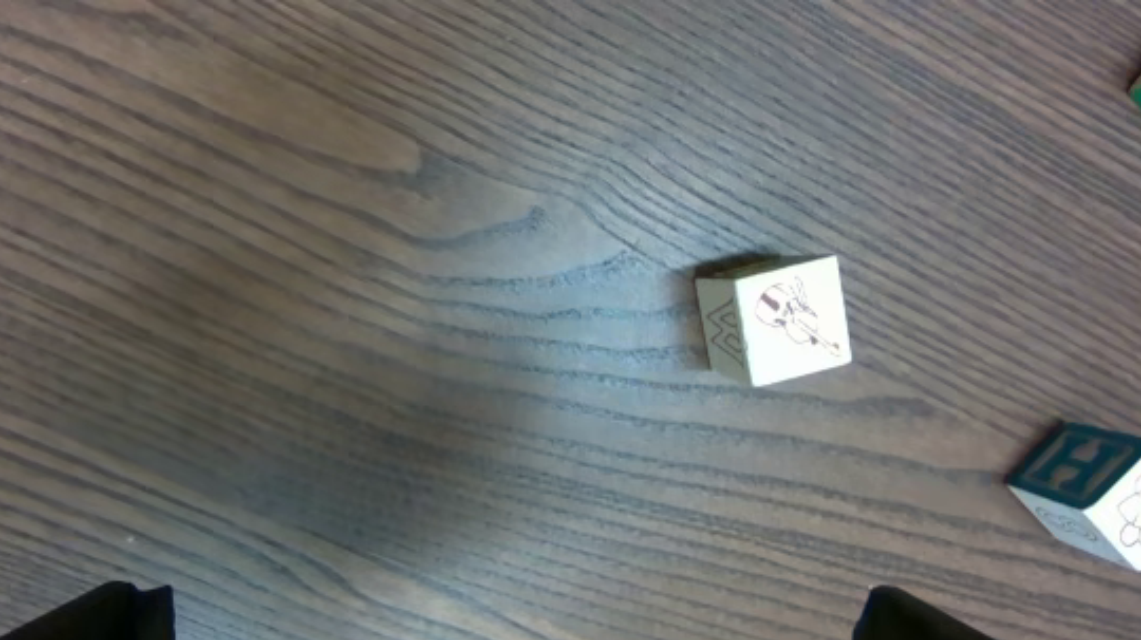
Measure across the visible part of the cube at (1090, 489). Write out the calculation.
Physical size ≈ 3.9 cm
Edges: (1078, 545), (1103, 430)
Apparent size = sqrt((1103 - 1078)^2 + (545 - 430)^2) = 118 px
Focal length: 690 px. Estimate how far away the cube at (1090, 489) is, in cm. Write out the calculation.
Depth = focal length * physical size / apparent size = 690 * 3.9 / 118 = 22.8 cm
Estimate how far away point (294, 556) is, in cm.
21.6
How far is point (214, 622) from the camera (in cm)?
21.7
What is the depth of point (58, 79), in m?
0.190
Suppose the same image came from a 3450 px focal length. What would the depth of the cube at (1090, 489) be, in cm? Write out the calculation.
Depth = focal length * physical size / apparent size = 3450 * 3.9 / 118 = 114.0 cm
